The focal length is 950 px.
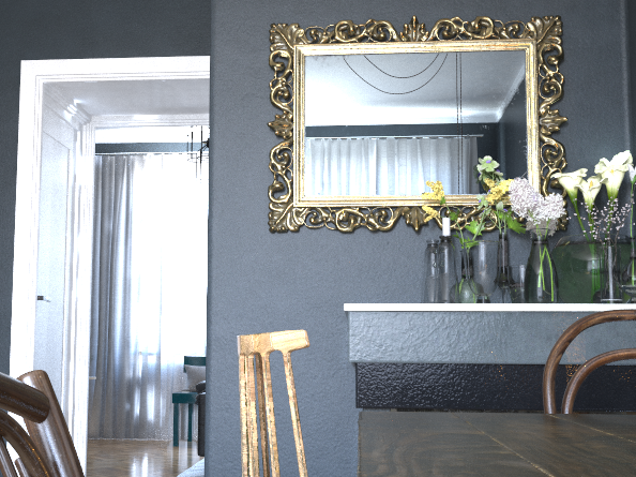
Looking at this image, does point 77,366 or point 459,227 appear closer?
point 459,227

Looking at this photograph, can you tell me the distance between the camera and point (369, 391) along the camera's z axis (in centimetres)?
276

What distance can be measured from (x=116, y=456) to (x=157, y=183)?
290 cm

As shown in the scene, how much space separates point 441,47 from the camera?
344 cm

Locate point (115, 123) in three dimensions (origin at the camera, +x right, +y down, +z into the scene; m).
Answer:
(-1.22, -0.69, 5.63)

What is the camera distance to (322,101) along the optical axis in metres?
3.45

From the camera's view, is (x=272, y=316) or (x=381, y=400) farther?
(x=272, y=316)

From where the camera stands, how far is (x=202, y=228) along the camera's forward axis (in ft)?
30.2

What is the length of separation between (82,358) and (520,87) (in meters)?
3.17

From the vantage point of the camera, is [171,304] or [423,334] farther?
[171,304]

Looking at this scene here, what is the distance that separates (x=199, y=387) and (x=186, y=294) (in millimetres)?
2634

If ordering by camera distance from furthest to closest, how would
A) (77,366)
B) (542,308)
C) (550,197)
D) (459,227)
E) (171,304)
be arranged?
1. (171,304)
2. (77,366)
3. (459,227)
4. (550,197)
5. (542,308)

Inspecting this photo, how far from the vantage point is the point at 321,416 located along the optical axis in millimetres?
3333

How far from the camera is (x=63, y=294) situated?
17.4 ft

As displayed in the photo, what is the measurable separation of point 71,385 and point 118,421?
3792mm

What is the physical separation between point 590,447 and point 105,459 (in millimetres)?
6699

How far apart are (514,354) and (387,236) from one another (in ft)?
2.65

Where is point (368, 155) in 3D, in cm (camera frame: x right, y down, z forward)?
(18, -29, 342)

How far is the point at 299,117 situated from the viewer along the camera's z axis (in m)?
3.43

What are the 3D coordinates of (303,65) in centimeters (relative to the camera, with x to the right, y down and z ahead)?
(-5, -63, 346)

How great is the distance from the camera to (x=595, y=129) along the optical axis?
134 inches

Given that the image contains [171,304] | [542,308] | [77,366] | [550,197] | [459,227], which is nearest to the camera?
[542,308]

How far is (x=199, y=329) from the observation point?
29.7 ft
